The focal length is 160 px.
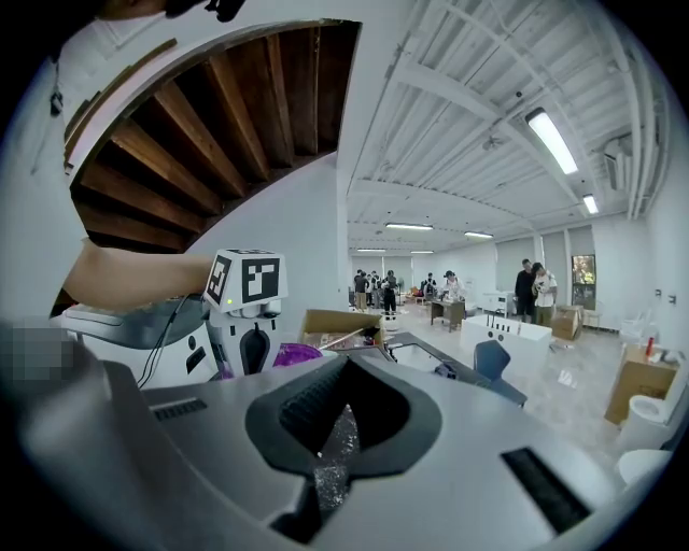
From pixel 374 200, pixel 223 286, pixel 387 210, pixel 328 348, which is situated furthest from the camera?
pixel 387 210

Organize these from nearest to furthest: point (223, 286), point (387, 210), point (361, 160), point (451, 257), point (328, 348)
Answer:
point (223, 286) < point (328, 348) < point (361, 160) < point (387, 210) < point (451, 257)

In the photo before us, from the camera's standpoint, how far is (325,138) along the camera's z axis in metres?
1.365

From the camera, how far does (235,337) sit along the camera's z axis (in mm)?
169

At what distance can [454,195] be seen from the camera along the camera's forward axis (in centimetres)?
251.0

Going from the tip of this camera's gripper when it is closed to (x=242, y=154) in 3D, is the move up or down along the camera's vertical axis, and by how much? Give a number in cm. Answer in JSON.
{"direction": "up", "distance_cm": 98.0}

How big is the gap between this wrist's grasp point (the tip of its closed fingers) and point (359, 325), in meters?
1.102

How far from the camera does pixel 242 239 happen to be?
1397mm

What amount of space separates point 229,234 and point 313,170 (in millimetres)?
1070

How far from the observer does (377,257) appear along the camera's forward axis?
17.010 ft

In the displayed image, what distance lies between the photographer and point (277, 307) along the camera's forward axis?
20.3 cm

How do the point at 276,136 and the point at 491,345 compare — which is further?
the point at 491,345

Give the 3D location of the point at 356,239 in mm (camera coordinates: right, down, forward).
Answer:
(275, -1022, 4538)

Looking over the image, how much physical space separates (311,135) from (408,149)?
3.725ft

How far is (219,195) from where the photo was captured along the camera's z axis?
1.189 m

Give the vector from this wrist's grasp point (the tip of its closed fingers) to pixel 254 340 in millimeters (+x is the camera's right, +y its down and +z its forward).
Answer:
(-123, 38, 94)

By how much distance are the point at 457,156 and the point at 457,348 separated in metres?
3.275

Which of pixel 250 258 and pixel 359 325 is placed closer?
pixel 250 258

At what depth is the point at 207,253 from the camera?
1.316 metres

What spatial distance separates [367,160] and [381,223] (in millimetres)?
2397

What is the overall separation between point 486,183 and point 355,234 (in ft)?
10.312

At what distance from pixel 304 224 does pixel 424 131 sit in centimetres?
159.5

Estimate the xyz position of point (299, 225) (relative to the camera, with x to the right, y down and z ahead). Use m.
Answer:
(-0.467, -0.494, 1.531)

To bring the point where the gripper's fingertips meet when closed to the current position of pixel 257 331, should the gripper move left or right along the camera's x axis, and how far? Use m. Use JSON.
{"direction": "left", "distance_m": 0.114}

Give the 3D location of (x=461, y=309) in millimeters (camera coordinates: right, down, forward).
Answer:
(2903, 866, 3603)

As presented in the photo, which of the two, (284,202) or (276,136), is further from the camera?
(284,202)

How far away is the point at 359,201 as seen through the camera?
293.2 cm
